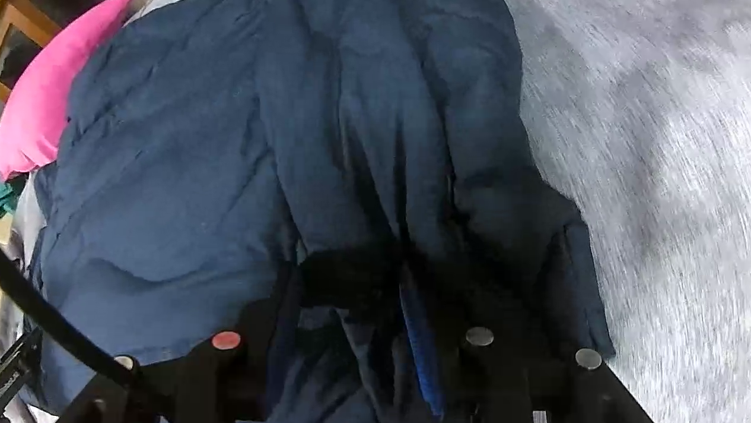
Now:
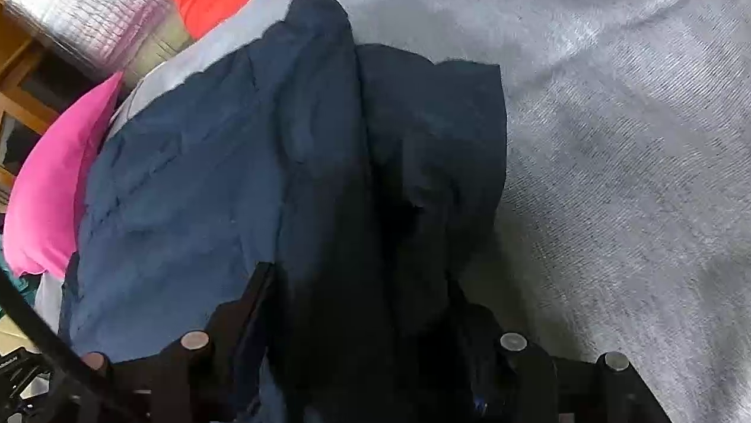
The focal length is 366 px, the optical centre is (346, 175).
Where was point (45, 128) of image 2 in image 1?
[48, 40]
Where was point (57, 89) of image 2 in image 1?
[63, 7]
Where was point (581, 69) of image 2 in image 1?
out of view
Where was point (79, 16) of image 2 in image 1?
out of view
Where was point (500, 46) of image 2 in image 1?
out of view
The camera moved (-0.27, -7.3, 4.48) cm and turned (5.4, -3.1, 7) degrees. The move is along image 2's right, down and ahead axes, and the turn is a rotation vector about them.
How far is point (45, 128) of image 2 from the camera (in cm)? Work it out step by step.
In image 1: (48, 40)
Lens distortion: too large to triangulate
Depth ≈ 76.4 cm
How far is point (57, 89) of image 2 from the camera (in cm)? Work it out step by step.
In image 1: (63, 7)
Lens distortion: too large to triangulate
Depth ≈ 81.6 cm
